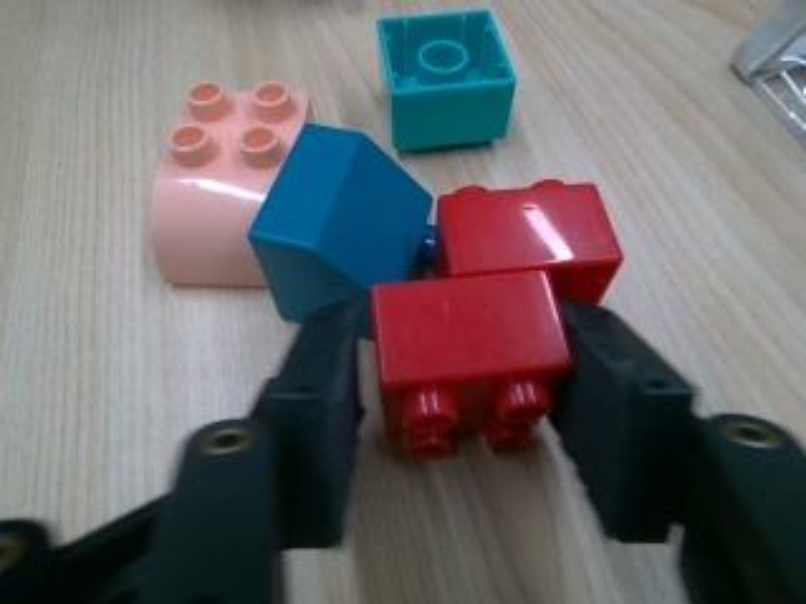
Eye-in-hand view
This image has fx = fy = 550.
left or right: which way does the blue block at <337, 233> go to reach the red brick at <471, 342>?
=> right
width of the blue block at <337, 233> more than 2.3 inches? Return a boolean.
=> false
in the picture, is the blue block at <337, 233> down or up relative to the red brick at <471, 342>?
=> up
